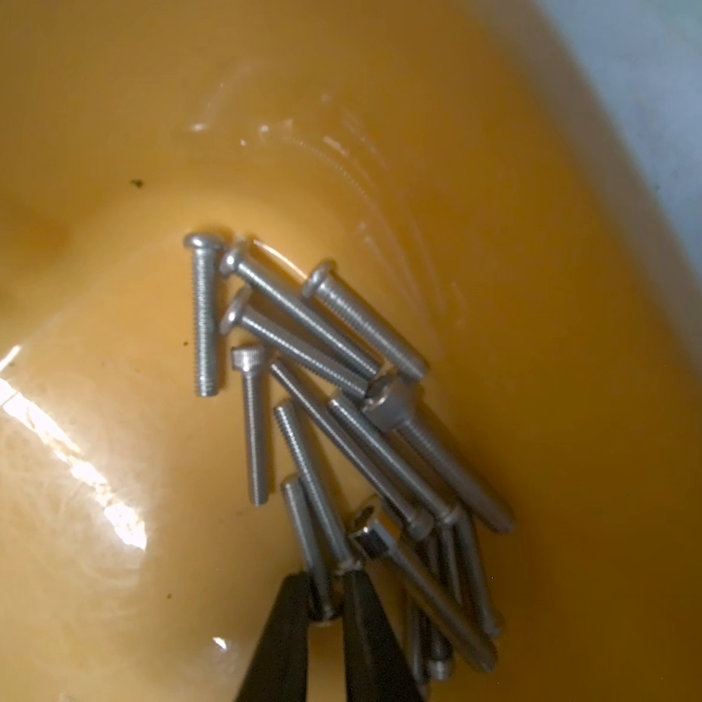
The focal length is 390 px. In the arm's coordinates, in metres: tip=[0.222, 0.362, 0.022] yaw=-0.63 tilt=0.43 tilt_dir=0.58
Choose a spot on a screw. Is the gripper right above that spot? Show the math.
Screw: at (324, 286)
Where the gripper would land: (319, 589)
Offset right in the image ~ 0.000 m
Offset up in the image ~ 0.067 m
Image right, in the arm's axes = (cos(yaw), sin(yaw)) = (cos(-0.63), sin(-0.63)) = (0.808, -0.589)
Image up, in the arm's axes = (-sin(yaw), cos(yaw)) = (0.589, 0.808)
Move = offset right * image right + offset up * image up = 0.000 * (0.808, -0.589) + 0.067 * (0.589, 0.808) = (0.039, 0.054) m
Target = tip + move = (0.222, 0.362) + (0.039, 0.054) = (0.261, 0.416) m
Length of the move = sqrt(0.039**2 + 0.054**2) = 0.067 m
Lined up (within 0.02 m)? 0.067 >= 0.02, so no
